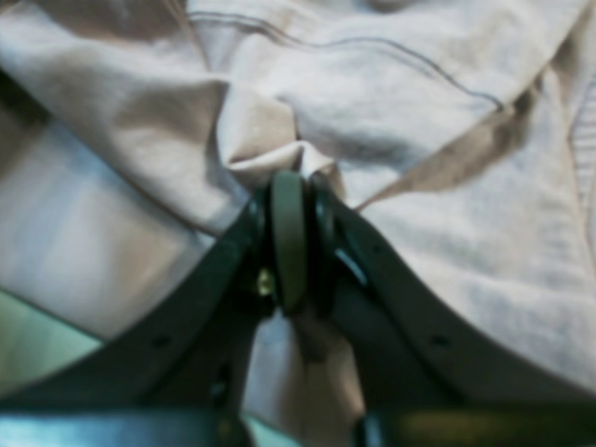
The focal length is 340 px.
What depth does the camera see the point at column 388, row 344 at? Estimated at 2.6 inches.
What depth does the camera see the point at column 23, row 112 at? Estimated at 5.9 inches.
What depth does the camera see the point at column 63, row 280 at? Estimated at 4.9 inches.
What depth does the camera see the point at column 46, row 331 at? Estimated at 4.9 inches.
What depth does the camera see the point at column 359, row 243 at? Estimated at 3.3 inches.
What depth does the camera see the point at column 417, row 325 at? Estimated at 2.4 inches.
